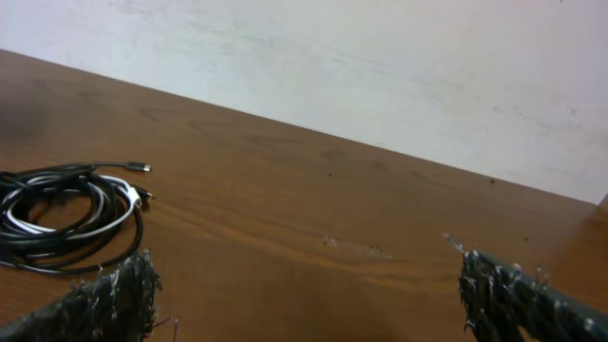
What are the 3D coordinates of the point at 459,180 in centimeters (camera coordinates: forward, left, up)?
(56.7, -29.2, -1.9)

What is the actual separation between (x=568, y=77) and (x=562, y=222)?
244 mm

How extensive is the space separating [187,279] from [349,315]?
14.8cm

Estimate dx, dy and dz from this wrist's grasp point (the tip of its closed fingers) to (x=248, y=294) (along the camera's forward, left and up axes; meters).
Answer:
(0.178, 0.047, -0.076)

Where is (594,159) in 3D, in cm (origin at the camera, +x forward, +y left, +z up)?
(56.7, -54.4, 2.0)

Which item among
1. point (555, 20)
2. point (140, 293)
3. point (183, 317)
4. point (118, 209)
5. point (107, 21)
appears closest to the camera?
point (140, 293)

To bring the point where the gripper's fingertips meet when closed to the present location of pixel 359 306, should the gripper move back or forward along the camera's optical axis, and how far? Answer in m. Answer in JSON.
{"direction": "forward", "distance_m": 0.192}

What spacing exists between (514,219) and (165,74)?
0.67 metres

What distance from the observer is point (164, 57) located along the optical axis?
1.927 feet

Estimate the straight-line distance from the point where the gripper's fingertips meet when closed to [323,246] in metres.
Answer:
0.26

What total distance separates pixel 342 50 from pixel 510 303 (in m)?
0.53

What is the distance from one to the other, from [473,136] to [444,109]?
80 millimetres

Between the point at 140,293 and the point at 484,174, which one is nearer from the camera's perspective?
the point at 140,293

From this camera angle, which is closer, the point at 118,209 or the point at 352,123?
the point at 118,209

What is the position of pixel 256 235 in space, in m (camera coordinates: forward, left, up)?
(0.337, 0.049, -0.072)

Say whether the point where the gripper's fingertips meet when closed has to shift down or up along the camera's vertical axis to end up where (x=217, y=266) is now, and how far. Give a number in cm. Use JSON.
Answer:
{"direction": "down", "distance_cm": 5.7}

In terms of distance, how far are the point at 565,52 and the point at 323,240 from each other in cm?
50.4

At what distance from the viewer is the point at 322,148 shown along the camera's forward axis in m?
0.55

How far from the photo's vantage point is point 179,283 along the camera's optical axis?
26.7 cm

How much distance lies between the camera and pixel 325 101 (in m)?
0.58

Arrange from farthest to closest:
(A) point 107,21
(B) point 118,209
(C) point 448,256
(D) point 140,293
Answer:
(A) point 107,21 → (C) point 448,256 → (B) point 118,209 → (D) point 140,293

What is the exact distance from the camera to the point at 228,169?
0.43 meters

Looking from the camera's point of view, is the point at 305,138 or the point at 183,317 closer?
the point at 183,317

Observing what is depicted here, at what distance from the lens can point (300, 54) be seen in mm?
549

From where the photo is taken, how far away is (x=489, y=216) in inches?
18.92

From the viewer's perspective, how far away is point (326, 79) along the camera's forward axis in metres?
0.56

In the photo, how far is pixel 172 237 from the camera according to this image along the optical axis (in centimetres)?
30.9
